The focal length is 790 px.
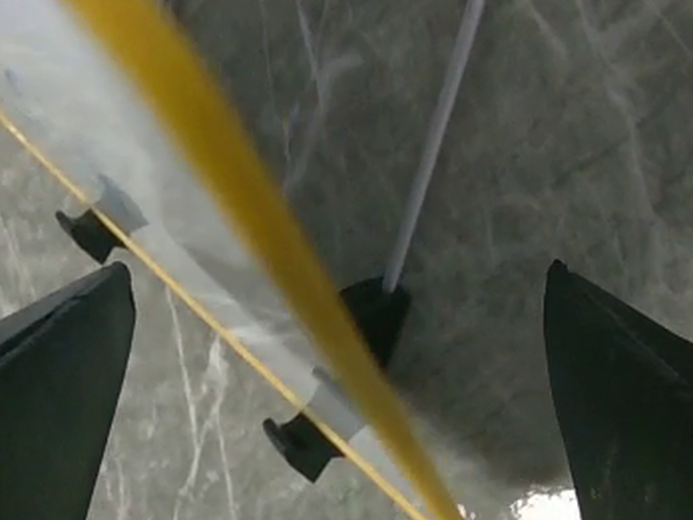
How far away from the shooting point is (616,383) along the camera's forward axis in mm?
106

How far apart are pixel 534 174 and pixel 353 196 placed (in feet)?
0.227

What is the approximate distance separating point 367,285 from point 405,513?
3.06 inches

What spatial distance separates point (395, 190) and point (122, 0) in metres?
0.183

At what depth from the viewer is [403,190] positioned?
0.243m

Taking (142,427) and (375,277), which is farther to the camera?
(142,427)

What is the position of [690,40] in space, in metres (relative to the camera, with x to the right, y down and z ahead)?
(0.079, -0.050, 0.173)

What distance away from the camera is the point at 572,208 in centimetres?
20.3

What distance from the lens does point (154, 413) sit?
380 millimetres

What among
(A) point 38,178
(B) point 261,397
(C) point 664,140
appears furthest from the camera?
(A) point 38,178

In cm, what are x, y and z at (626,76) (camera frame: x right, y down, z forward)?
(6.8, -4.5, 18.5)

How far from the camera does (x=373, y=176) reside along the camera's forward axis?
0.822 ft

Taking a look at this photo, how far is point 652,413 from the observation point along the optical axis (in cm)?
9.3

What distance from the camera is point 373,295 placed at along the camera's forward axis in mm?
253

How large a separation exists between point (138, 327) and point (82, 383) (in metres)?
0.257

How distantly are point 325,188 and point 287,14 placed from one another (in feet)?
0.201

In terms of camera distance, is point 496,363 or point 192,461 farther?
point 192,461

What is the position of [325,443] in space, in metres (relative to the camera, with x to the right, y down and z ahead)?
(-0.007, 0.059, 0.259)

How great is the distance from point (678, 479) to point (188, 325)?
0.279 m

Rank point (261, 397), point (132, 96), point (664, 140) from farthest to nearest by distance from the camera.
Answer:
point (261, 397)
point (664, 140)
point (132, 96)

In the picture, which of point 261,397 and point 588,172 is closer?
point 588,172

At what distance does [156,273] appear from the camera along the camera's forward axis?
349mm

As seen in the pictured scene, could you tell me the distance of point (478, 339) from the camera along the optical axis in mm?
234
